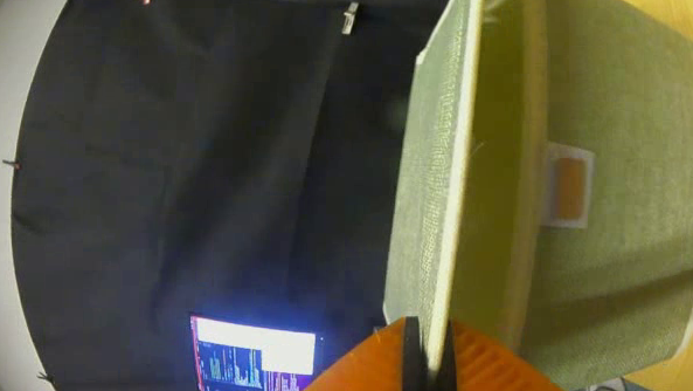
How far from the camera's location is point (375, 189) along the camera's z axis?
1.088 m

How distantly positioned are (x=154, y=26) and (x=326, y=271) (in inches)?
40.74

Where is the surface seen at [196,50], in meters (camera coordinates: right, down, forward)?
(-0.482, -0.483, 1.041)

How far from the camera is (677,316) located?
6.37 inches

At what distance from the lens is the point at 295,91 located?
3.496 feet

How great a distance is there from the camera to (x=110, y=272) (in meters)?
1.045

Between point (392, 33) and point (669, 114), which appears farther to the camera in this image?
point (392, 33)

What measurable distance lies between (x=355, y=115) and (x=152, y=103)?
638 mm

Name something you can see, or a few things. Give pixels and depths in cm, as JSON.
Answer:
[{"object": "storage box", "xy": [623, 80], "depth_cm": 14.7}, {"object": "small label pocket", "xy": [568, 186], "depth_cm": 14.2}, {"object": "lit screen", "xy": [254, 368], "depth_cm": 91.1}]

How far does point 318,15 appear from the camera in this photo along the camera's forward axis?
104.7 cm

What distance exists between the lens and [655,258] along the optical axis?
15.4cm

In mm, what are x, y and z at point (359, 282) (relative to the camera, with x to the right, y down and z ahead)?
(30, 291, 1094)

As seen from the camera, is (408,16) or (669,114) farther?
(408,16)

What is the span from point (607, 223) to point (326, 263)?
980 millimetres

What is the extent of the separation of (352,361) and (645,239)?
0.158 metres

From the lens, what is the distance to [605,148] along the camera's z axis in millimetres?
145

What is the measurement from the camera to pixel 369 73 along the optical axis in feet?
3.501
